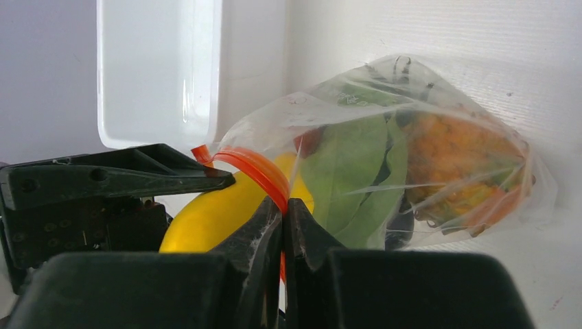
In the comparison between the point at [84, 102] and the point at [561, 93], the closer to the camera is the point at [561, 93].
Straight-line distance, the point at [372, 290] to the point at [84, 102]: 79.9 centimetres.
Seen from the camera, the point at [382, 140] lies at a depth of 28.8 centimetres.
